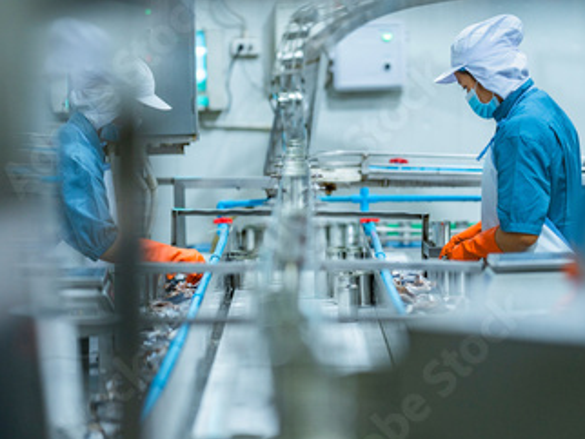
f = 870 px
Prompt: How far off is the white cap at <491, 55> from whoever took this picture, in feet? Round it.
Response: 10 feet

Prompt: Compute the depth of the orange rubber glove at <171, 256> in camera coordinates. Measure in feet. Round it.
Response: 10 feet

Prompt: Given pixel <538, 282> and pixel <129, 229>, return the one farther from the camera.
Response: Pixel <538, 282>

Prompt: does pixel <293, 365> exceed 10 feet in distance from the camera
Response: No

